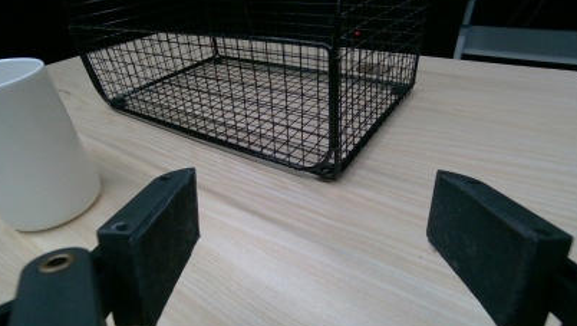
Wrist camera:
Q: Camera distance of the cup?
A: The camera sees the cup at a depth of 18.4 centimetres.
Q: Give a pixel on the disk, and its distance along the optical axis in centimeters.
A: The camera can't see the disk from here.
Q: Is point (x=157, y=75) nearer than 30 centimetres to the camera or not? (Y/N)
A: N.
